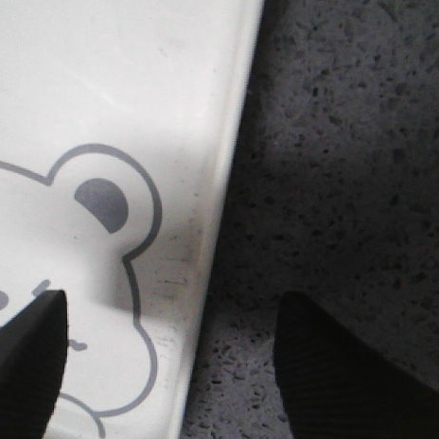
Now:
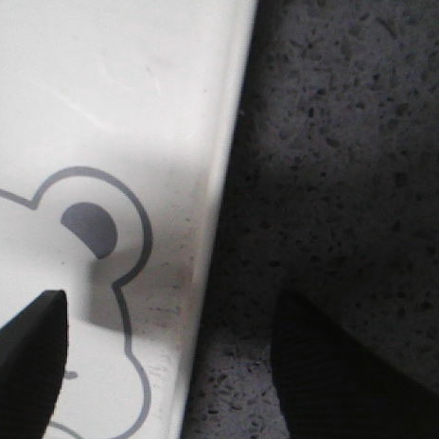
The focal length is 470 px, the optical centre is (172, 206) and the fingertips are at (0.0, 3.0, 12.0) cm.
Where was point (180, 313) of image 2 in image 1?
[188, 286]
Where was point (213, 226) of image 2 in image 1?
[220, 204]
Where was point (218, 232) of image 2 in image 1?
[225, 209]
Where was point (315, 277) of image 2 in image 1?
[316, 250]
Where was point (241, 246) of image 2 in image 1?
[247, 221]
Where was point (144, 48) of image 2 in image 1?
[159, 31]
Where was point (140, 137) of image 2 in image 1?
[153, 116]
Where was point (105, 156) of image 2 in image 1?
[119, 134]
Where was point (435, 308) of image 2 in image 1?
[430, 279]
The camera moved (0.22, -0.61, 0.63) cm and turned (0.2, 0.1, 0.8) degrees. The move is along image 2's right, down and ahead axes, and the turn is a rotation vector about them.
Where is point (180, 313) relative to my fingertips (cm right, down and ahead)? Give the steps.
Match in image 1: (188, 286)
Lens distortion: small
With the camera's turn undone = (188, 286) rotated by (-0.2, -0.1, -0.8) degrees = (188, 287)
Shift in y = 287 − 313 = -26 px
Pixels from centre = 287 − 206 = 81 px
Depth = (focal length × move down − pixels from centre × move ahead) ÷ shift = (470 × (-0.61) − 81 × 0.63) ÷ (-26) = (-286.7 − 51.03) ÷ (-26) = -337.73 ÷ (-26) = 13.0 cm
Right of the camera = (x − centre x) × depth ÷ focal length = (180 − 172) × 13.0 ÷ 470 = 0.2 cm
Down from the camera = (y − centre y) × depth ÷ focal length = (313 − 206) × 13.0 ÷ 470 = 3.0 cm
Offset = (right, down, depth) − fingertips = (0.2, 3.0, 13.0) − (0.0, 3.0, 12.0) = (0.2, 0.0, 1.0) cm
If I closed now, would that point be between the fingertips? maybe
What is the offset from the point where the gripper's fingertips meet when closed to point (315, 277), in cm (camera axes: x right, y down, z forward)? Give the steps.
Match in image 1: (316, 250)
Lens distortion: small
With the camera's turn undone = (316, 250) rotated by (-0.2, -0.1, -0.8) degrees = (316, 250)
Shift in y = 250 − 277 = -27 px
Pixels from centre = 250 − 206 = 44 px
Depth = (focal length × move down − pixels from centre × move ahead) ÷ shift = (470 × (-0.61) − 44 × 0.63) ÷ (-27) = (-286.7 − 27.72) ÷ (-27) = -314.42 ÷ (-27) = 11.6 cm
Right of the camera = (x − centre x) × depth ÷ focal length = (315 − 172) × 11.6 ÷ 470 = 3.5 cm
Down from the camera = (y − centre y) × depth ÷ focal length = (277 − 206) × 11.6 ÷ 470 = 1.8 cm
Offset = (right, down, depth) − fingertips = (3.5, 1.8, 11.6) − (0.0, 3.0, 12.0) = (3.5, -1.2, -0.4) cm
If I closed now, would that point be between the fingertips? maybe
